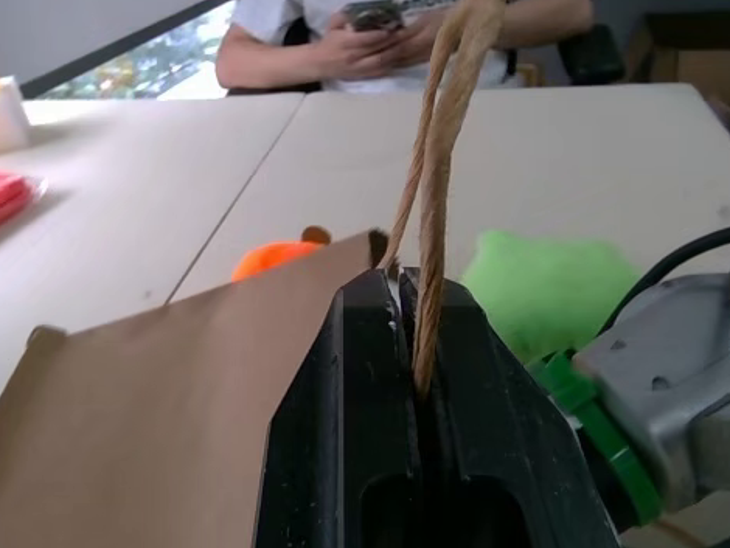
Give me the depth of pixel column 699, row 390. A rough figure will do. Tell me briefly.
Close to 181 mm.
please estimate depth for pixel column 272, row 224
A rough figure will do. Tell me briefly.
457 mm, roughly.
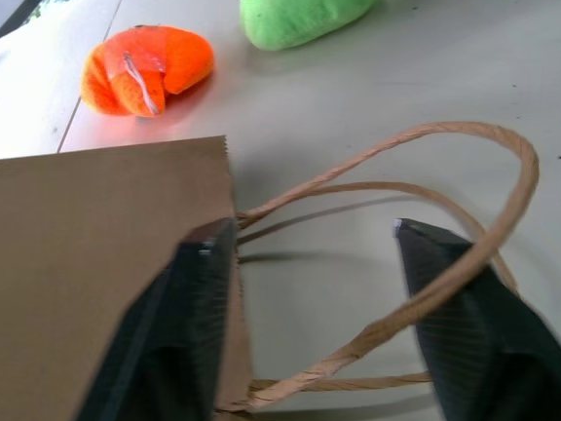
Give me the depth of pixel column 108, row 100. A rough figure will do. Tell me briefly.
Close to 256 mm.
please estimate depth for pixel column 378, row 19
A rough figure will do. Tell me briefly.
239 mm, roughly.
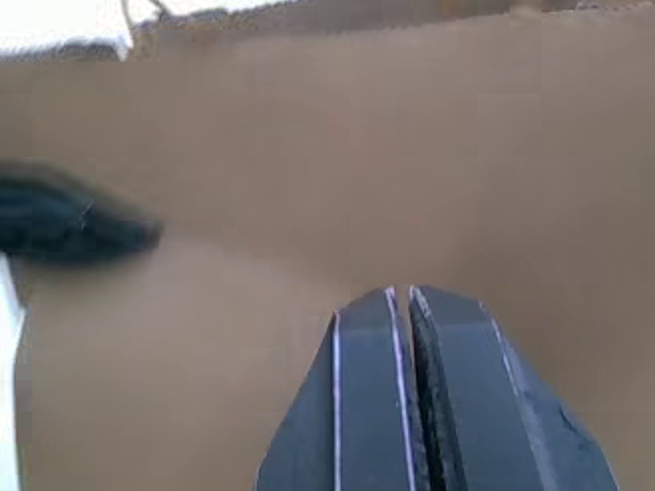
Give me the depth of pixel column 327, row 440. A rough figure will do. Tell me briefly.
Close to 69 mm.
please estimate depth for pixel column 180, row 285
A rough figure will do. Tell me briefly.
188 mm, roughly.
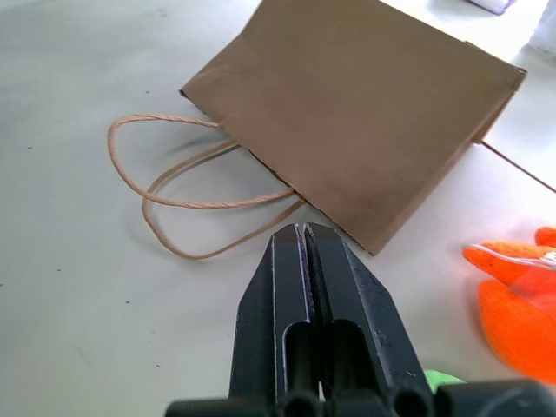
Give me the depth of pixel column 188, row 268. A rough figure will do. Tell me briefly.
Close to 212 mm.
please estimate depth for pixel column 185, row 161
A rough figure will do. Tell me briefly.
260 mm, roughly.
